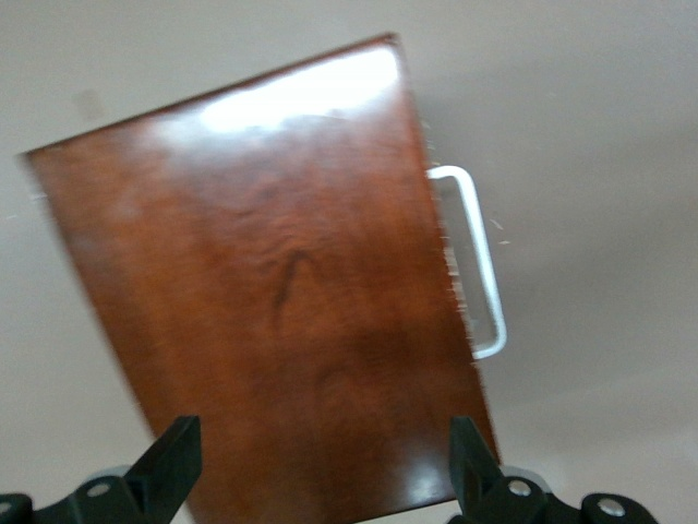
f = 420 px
Depth reading at the surface at (199, 118)? A rough figure will do.
Answer: Depth: 27 centimeters.
Would the handle at pixel (481, 262) be farther from the viewpoint than the surface at (237, 106)?
Answer: Yes
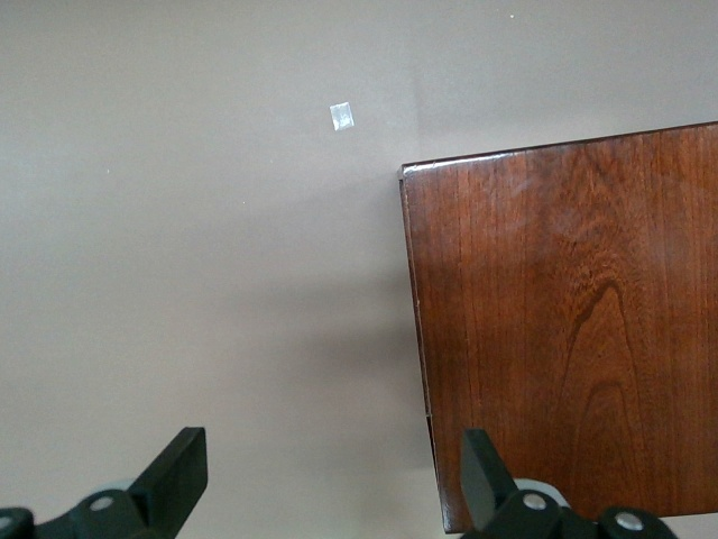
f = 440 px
Depth reading at the surface at (505, 185)? A rough figure will do.
Answer: Depth: 34 centimeters.
Would the surface at (515, 487) be farther from the viewpoint than the wooden box at pixel (572, 326)?
Answer: No
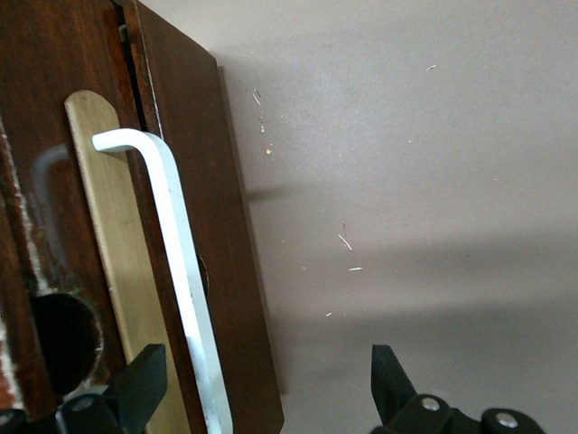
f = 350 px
Depth reading at the white U-shaped handle at pixel (172, 272)? A rough figure will do.
Answer: Depth: 15 centimeters.
Would the surface at (131, 174) be farther from the viewpoint than the surface at (292, 33)?
Answer: No
